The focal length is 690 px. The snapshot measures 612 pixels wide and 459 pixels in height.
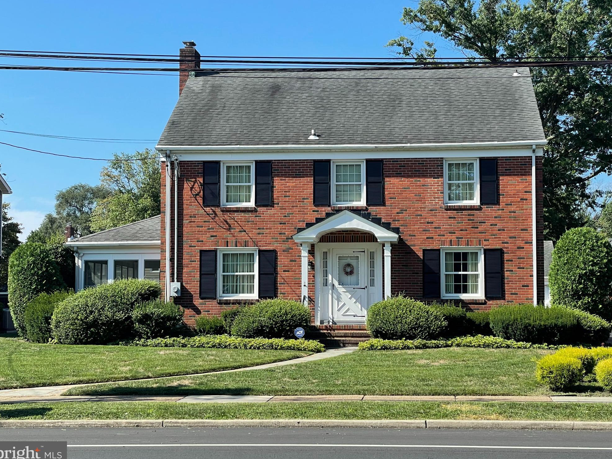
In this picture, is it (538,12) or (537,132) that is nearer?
(537,132)

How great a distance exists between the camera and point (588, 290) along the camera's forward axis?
64.7ft

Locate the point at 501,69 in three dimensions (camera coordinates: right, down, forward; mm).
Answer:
(7048, -5774, 24932)

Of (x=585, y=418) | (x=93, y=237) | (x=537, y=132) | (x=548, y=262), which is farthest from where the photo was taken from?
(x=548, y=262)

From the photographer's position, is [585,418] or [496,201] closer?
[585,418]

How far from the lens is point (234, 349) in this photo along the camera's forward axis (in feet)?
60.2

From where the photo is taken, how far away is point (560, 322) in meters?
18.4

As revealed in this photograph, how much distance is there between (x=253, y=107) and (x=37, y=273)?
352 inches

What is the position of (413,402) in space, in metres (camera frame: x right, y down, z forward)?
(1.77, 2.86, 11.45)

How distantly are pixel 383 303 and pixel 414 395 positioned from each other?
7.18m

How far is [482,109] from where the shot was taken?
2260 cm

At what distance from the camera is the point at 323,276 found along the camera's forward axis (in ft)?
70.4

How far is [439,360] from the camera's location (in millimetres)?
16015

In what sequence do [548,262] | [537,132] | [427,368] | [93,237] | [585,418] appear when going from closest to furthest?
1. [585,418]
2. [427,368]
3. [537,132]
4. [93,237]
5. [548,262]

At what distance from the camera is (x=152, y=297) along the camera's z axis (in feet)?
69.4

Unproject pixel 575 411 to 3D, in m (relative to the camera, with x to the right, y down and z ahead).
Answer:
(4.10, 2.77, 10.54)

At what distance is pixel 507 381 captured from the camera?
1335 cm

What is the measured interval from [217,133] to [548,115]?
18397 millimetres

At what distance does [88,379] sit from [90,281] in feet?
36.9

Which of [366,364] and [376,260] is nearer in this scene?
[366,364]

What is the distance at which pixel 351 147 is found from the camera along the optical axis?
21208 mm

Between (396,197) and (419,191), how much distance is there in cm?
72

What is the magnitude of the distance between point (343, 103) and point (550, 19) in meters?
14.2
